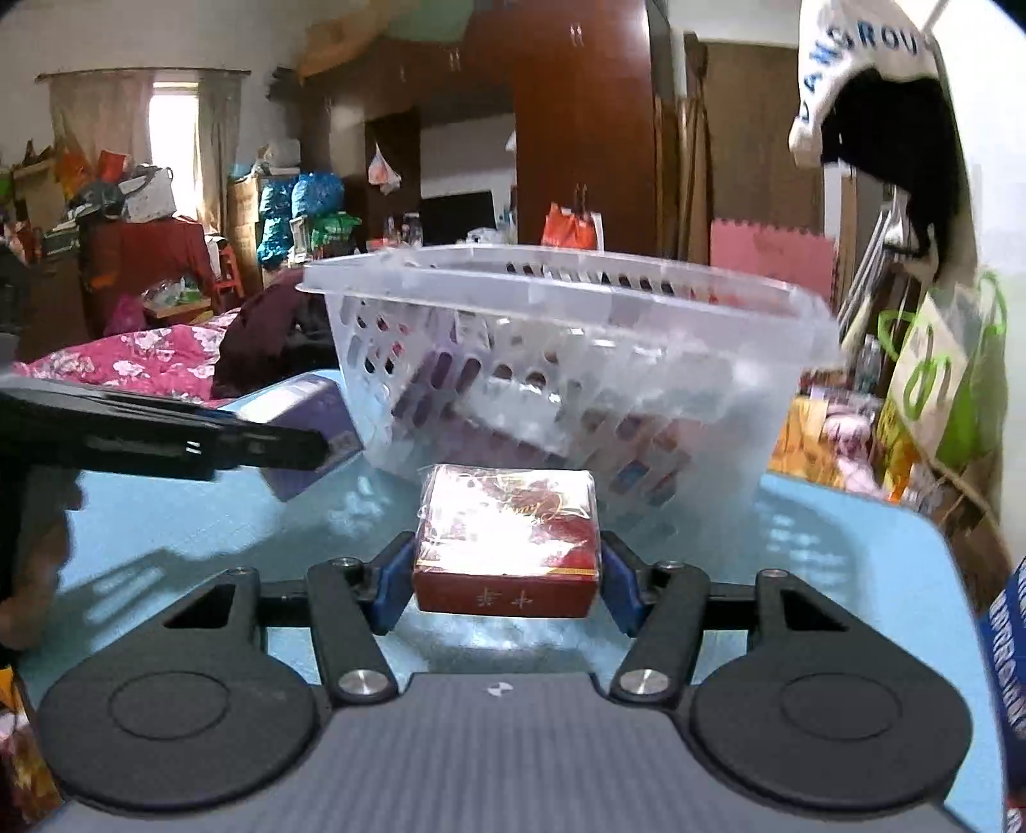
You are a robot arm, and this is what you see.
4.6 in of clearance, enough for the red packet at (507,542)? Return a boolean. True
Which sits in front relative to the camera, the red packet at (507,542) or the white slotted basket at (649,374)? I'd say the red packet.
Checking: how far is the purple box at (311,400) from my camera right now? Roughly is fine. 0.20 m from the camera.
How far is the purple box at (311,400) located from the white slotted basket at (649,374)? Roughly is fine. About 0.15 m.
